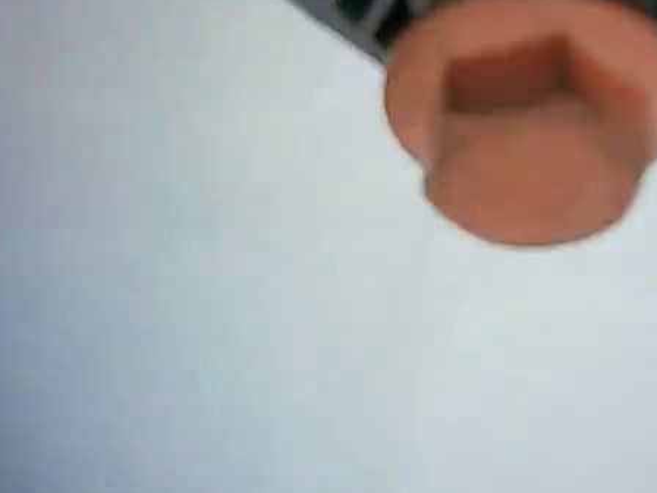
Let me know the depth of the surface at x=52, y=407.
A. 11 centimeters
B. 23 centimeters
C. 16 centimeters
B
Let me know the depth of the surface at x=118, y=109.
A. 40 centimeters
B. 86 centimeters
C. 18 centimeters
C
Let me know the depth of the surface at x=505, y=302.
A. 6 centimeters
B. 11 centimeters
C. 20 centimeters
C
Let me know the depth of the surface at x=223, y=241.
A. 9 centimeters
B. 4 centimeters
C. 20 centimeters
C
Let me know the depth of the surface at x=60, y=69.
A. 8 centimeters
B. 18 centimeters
B
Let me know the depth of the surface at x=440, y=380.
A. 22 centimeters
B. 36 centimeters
A
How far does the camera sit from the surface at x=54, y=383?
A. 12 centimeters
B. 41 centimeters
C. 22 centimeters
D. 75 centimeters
C
